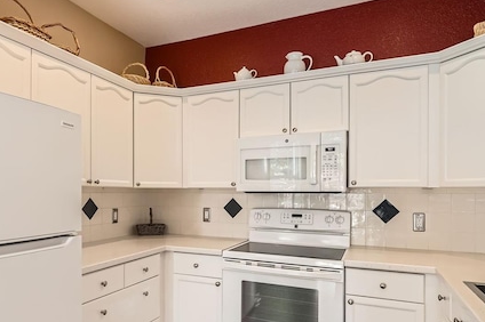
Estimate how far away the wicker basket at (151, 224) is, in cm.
304.8
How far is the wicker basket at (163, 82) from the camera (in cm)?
288.9
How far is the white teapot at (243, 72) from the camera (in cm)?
267.0
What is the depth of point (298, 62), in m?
2.521
